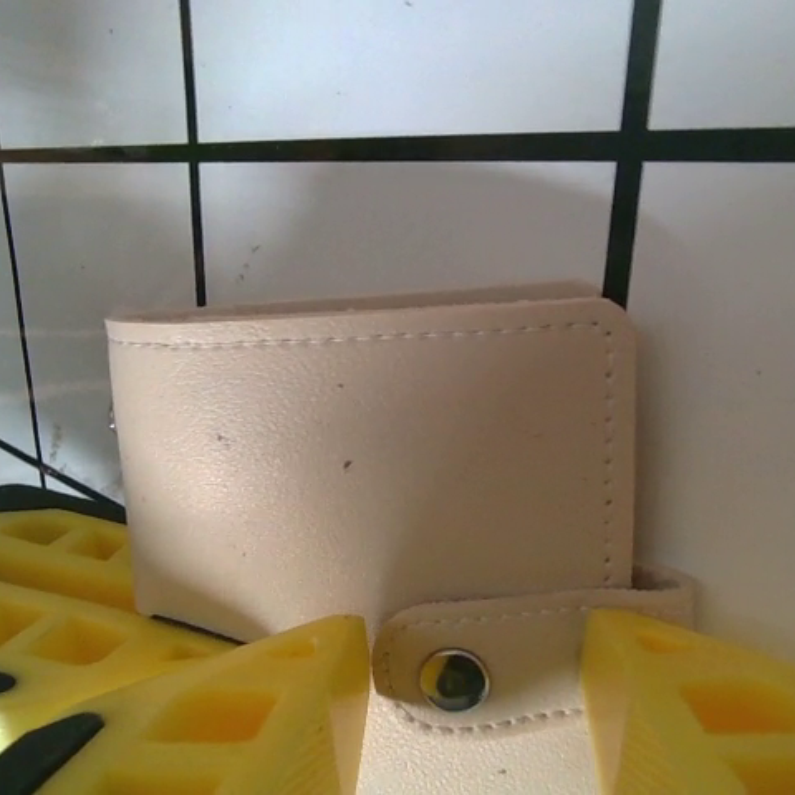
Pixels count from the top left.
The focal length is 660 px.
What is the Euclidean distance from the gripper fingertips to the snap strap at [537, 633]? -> ~0.9 centimeters
